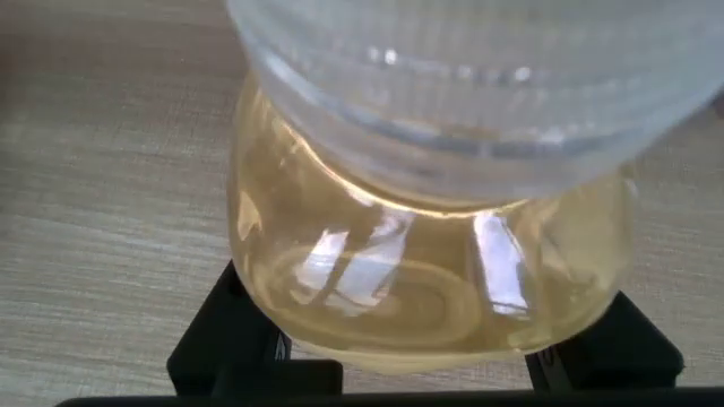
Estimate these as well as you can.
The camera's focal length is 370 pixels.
The nearer to the camera, of the surface at column 675, row 326 and the surface at column 50, row 100, is the surface at column 675, row 326.
From where the picture was taken, the surface at column 692, row 311 is about 227 millimeters away.
From the lens, the surface at column 109, row 286 is about 210 millimeters away.
The distance from the camera to the surface at column 205, row 271 is 217 millimeters.
Measured from the camera, the surface at column 689, row 279 is 235 millimeters away.
